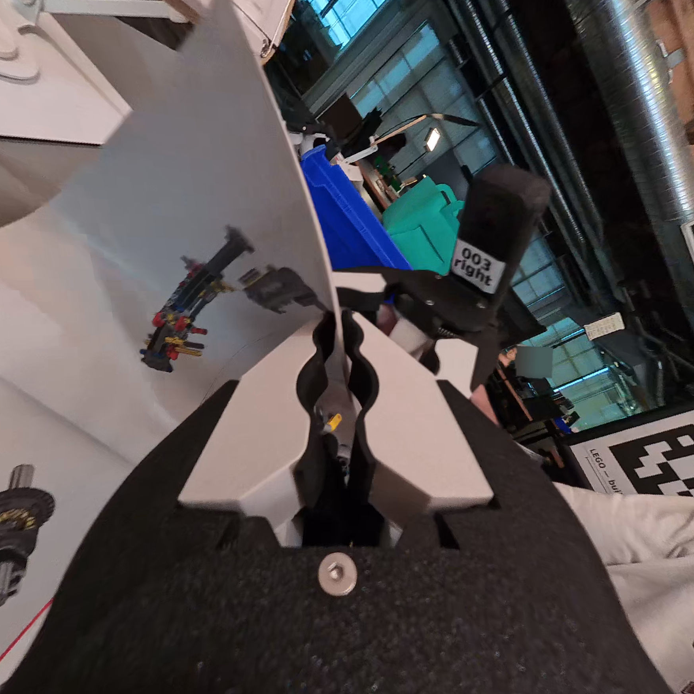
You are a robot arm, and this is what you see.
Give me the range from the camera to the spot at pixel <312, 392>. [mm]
100 millimeters
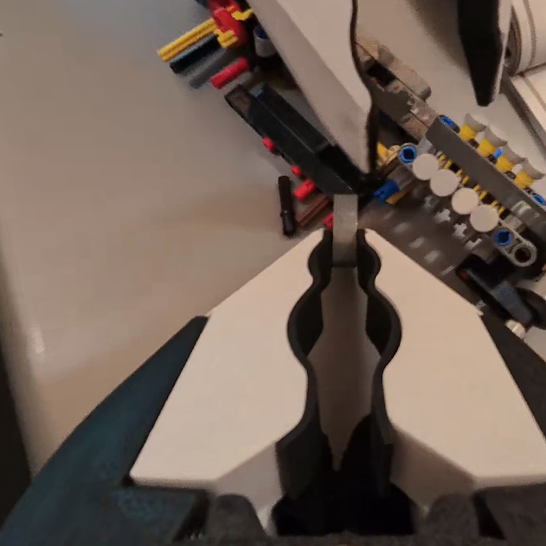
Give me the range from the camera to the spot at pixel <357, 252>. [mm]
131 millimeters
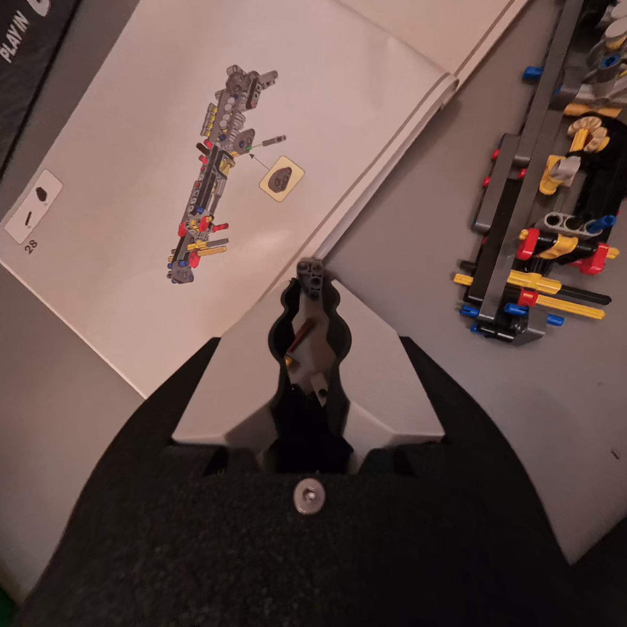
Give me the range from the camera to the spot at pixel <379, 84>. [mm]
148 millimeters
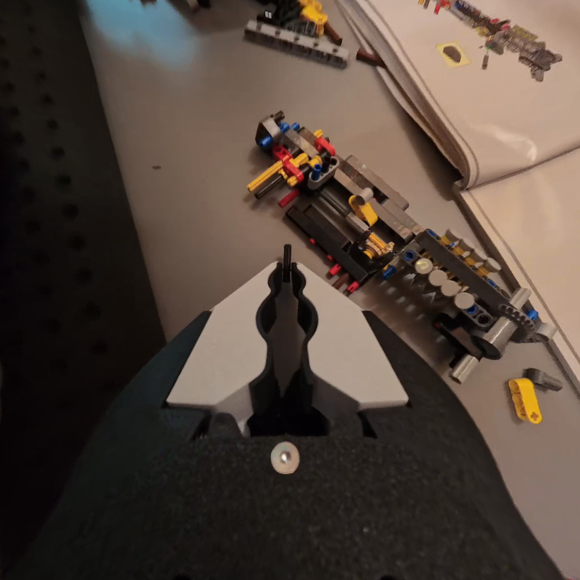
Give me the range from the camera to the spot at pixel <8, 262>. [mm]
143 millimeters
